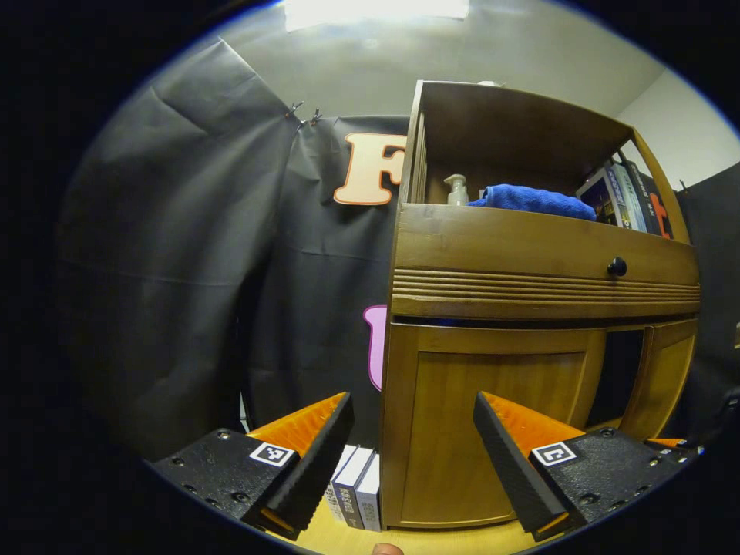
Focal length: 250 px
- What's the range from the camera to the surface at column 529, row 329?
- It's 8.8 in away.
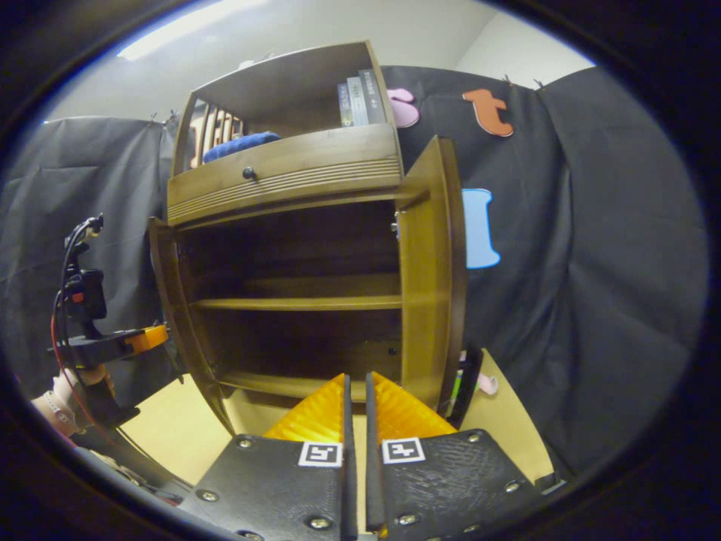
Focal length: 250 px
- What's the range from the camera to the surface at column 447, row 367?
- It's 5.0 in away.
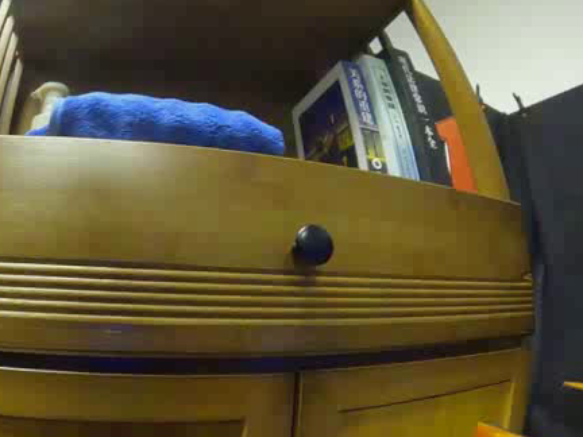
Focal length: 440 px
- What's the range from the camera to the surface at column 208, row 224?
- It's 10.0 in away.
